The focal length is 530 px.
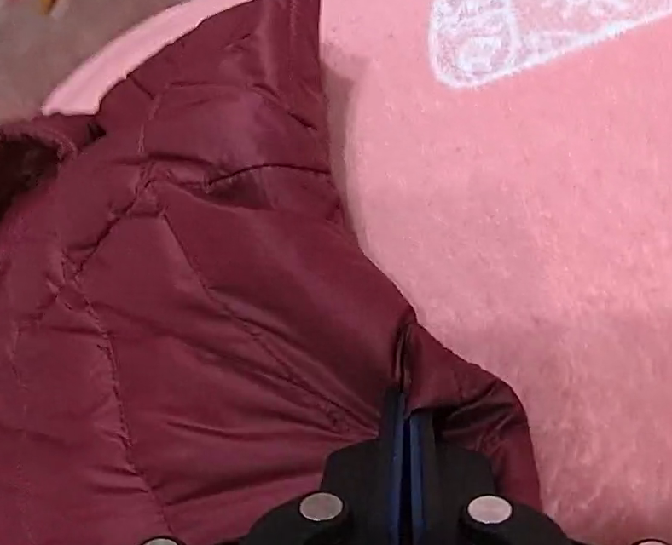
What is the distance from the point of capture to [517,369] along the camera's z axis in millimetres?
113

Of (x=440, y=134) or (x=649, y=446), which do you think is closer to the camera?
(x=649, y=446)

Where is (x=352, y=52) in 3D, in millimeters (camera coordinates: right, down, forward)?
(5, -95, 213)

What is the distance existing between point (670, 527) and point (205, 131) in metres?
0.16

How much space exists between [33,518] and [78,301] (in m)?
0.07

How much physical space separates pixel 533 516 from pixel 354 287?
0.07 meters

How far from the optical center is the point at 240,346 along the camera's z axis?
130mm

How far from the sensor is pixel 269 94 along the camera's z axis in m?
0.16

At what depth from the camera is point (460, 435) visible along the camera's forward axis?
102 millimetres

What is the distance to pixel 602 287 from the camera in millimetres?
110

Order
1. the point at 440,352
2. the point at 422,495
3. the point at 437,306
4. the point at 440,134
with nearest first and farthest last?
the point at 422,495 → the point at 440,352 → the point at 437,306 → the point at 440,134

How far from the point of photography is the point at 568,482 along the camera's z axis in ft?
0.30

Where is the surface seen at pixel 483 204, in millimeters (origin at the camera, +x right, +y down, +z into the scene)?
(41, -19, 142)

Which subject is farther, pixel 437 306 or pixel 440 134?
pixel 440 134

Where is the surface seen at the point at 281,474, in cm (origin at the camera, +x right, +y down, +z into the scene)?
(-1.3, 4.7, 11.5)

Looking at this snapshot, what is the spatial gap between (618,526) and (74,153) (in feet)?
0.85

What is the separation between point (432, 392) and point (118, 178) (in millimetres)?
129

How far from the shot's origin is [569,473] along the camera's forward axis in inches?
3.69

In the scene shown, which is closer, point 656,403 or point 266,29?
point 656,403

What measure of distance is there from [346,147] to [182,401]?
0.10 meters

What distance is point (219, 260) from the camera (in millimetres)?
137

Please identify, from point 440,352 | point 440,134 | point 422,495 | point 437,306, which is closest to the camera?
point 422,495

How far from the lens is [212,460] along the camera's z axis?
4.76 inches
